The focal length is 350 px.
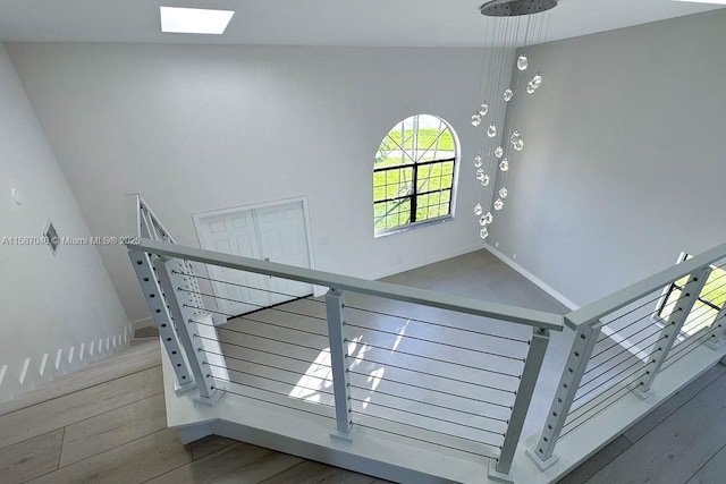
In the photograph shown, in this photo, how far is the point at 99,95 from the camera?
11.2 feet

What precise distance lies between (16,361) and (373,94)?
430 centimetres

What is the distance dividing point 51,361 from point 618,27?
5902 mm

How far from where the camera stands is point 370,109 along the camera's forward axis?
4684 mm

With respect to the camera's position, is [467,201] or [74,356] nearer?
[74,356]

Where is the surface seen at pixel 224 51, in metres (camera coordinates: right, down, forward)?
(-1.50, -2.05, 3.74)

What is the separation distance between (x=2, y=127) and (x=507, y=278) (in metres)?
6.24

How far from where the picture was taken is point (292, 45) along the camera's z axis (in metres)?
3.98

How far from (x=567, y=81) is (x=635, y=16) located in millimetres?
1368

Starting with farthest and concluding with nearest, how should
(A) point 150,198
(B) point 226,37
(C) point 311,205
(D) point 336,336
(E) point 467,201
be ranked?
(E) point 467,201 > (C) point 311,205 > (A) point 150,198 > (B) point 226,37 > (D) point 336,336

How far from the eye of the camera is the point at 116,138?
11.9ft

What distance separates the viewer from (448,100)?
201 inches

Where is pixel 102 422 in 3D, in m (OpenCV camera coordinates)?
(-1.20, 0.83, 1.59)

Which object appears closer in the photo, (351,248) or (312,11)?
(312,11)

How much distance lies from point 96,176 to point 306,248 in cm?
258

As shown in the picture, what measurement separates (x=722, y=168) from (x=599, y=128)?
1.34m

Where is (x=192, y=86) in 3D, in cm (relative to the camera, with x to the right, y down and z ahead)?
(-184, -168, 375)

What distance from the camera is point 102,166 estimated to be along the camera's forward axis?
12.1 ft

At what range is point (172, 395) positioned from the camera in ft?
5.20

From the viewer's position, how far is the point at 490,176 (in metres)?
5.98

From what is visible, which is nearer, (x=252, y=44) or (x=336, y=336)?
(x=336, y=336)

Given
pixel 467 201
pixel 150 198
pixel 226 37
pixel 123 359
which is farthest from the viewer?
pixel 467 201

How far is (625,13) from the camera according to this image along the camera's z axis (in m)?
2.96
